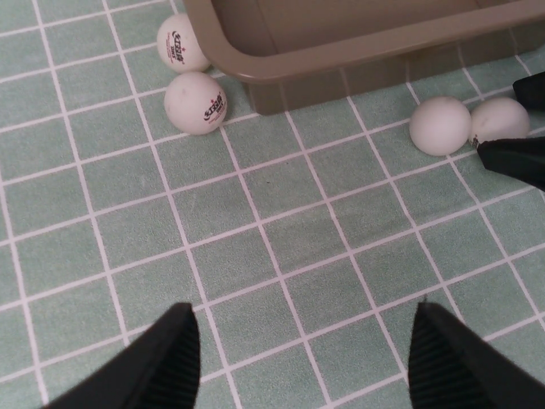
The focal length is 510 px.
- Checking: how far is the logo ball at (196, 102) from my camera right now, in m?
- 0.33 metres
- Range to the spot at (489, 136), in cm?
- 34 centimetres
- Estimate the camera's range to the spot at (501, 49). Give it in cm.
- 37 centimetres
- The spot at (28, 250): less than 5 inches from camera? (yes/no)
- no
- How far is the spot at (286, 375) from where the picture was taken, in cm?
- 29 centimetres
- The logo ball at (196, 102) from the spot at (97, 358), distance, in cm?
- 16 centimetres
